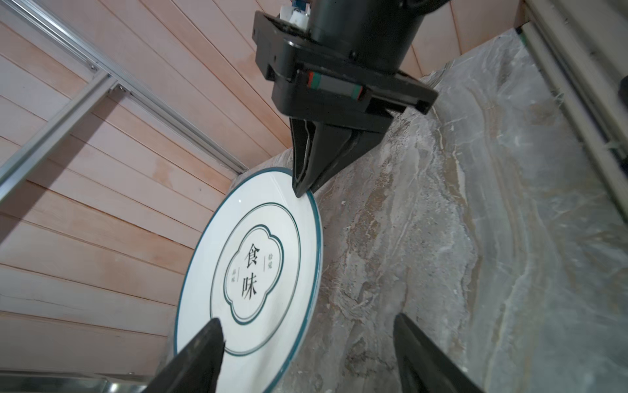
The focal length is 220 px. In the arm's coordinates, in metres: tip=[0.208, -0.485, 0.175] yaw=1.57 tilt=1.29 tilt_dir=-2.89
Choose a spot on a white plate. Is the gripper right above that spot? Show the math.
White plate: at (252, 283)
Where the gripper would land: (428, 369)
Offset right in the image: about -0.095 m
Offset up in the image: about 0.058 m
Image right, in the arm's axes = (cos(yaw), sin(yaw)) = (cos(1.57), sin(1.57)) = (0.001, 1.000)
Image up, in the arm's axes = (-sin(yaw), cos(yaw)) = (-1.000, 0.001)
Move = offset right * image right + offset up * image up = -0.095 * (0.001, 1.000) + 0.058 * (-1.000, 0.001) = (-0.058, -0.095) m
Target = tip + move = (0.208, -0.485) + (-0.058, -0.095) = (0.150, -0.580) m
Distance to move = sqrt((-0.058)^2 + (-0.095)^2) = 0.111 m
Lined up (within 0.02 m)? 0.111 >= 0.02, so no
